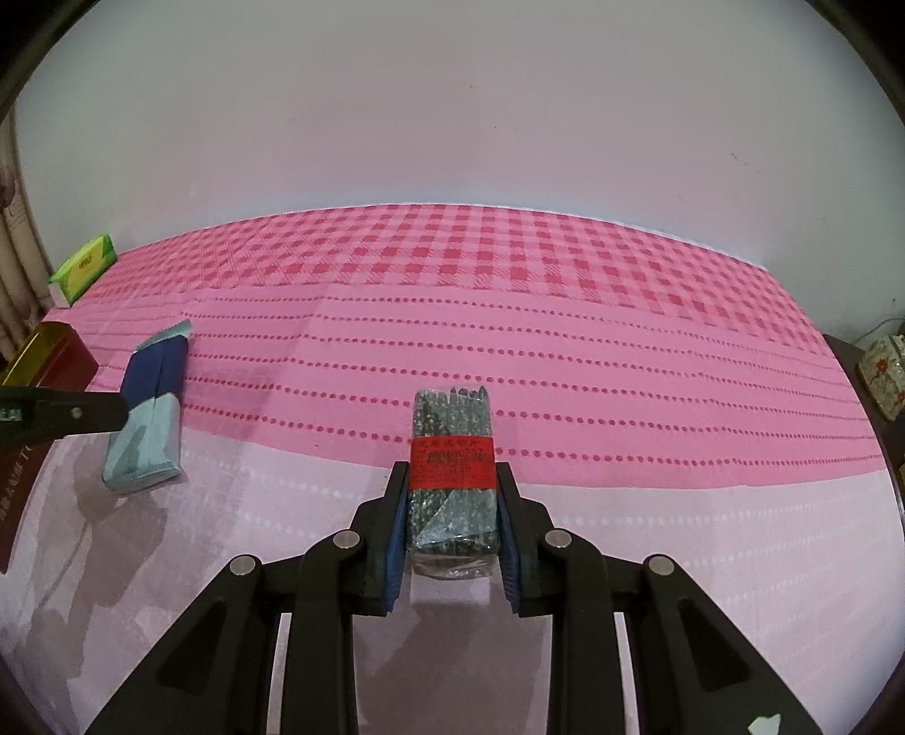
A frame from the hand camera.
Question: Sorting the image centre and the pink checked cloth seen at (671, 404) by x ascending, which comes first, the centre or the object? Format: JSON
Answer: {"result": "the centre"}

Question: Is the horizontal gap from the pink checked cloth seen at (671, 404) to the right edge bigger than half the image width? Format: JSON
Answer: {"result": "no"}

